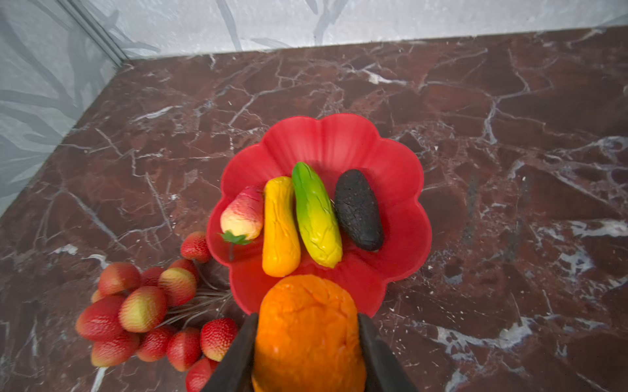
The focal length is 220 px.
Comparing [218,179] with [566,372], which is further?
[218,179]

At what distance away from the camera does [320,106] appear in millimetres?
391

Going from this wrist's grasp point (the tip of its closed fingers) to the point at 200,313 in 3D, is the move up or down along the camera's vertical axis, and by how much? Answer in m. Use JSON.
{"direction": "down", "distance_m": 0.075}

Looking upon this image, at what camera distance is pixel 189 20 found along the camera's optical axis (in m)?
0.523

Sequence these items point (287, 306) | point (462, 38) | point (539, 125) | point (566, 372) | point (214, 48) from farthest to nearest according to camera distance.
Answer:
point (214, 48) > point (462, 38) > point (539, 125) > point (566, 372) > point (287, 306)

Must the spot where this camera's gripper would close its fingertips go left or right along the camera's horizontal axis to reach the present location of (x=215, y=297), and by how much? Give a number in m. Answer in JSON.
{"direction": "left", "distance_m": 0.107}

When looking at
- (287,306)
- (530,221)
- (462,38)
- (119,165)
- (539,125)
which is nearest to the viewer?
(287,306)

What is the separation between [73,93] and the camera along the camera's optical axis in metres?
0.575

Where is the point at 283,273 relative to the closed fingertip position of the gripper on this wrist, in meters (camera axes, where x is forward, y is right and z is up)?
(0.152, -0.024, -0.030)

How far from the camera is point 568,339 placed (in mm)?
202

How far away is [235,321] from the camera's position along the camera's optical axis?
26.1cm

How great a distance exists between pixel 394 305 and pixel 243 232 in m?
0.182

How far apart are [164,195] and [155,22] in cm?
45.9

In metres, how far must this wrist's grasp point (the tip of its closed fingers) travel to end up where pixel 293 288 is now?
0.020

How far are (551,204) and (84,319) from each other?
0.492 m

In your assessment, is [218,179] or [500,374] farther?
[218,179]

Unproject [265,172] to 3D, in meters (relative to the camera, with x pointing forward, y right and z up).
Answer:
(0.321, -0.059, 0.032)

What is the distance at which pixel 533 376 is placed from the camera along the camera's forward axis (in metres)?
0.196

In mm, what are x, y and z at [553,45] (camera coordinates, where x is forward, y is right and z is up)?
(349, 391, 225)

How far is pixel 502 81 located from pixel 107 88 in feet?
2.775

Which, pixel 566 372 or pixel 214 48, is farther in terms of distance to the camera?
pixel 214 48

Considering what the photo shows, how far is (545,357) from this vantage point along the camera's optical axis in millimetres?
199

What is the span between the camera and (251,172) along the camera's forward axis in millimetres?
313

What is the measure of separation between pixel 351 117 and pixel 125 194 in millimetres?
401

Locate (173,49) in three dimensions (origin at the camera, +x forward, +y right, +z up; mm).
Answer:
(595, -356, 373)

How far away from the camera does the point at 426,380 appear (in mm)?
208

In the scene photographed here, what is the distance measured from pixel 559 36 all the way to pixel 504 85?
0.134 m
